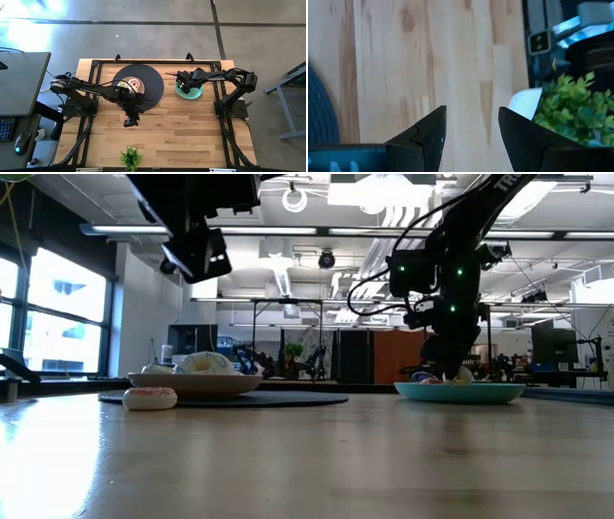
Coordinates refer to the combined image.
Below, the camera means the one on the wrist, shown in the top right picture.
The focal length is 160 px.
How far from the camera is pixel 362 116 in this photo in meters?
0.191

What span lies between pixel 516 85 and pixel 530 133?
278 millimetres

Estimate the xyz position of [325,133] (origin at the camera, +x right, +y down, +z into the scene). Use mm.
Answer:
(-152, 51, 171)

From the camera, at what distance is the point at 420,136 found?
6.4 centimetres

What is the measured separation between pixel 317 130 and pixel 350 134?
0.030 m

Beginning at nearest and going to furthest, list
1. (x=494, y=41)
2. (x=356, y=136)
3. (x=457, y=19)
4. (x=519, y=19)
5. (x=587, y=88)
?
1. (x=356, y=136)
2. (x=587, y=88)
3. (x=457, y=19)
4. (x=494, y=41)
5. (x=519, y=19)

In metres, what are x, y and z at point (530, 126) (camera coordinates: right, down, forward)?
(0.033, 0.019, 0.074)

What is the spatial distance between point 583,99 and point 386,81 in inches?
10.41

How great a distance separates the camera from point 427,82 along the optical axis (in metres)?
0.236

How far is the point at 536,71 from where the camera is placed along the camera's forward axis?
0.353 meters

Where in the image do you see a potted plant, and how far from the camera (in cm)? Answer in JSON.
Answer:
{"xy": [571, 107], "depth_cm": 20.5}

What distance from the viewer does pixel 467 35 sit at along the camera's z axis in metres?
0.277

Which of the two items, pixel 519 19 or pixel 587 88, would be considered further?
pixel 519 19

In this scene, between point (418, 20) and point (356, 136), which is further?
point (418, 20)

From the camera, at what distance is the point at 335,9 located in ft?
0.603

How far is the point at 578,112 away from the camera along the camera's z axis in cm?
19.5

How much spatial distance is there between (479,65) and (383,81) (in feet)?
0.533

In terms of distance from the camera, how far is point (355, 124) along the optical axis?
187 mm
